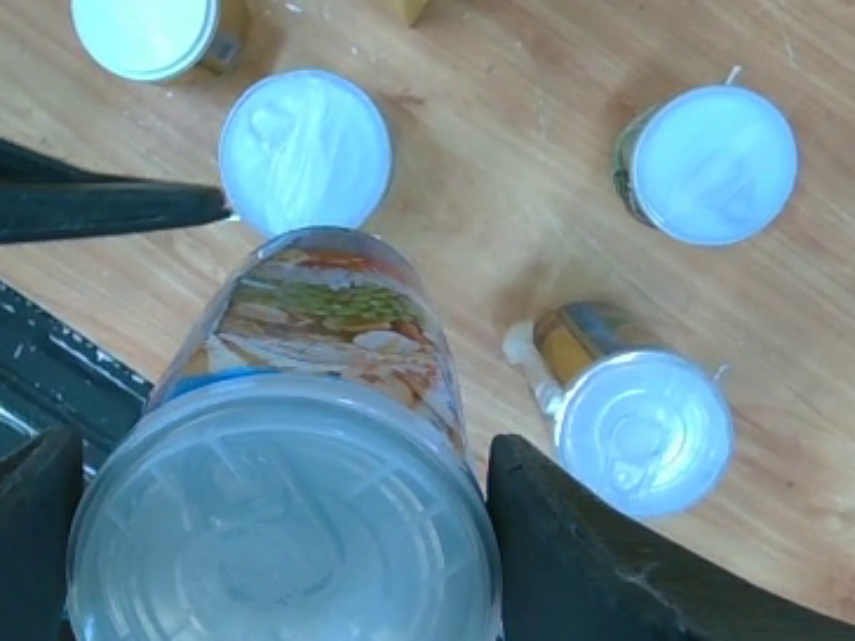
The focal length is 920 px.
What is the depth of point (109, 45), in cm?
41.0
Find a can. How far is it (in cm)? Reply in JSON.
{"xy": [158, 15], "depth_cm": 40.5}
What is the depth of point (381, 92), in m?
0.471
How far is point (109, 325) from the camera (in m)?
0.512
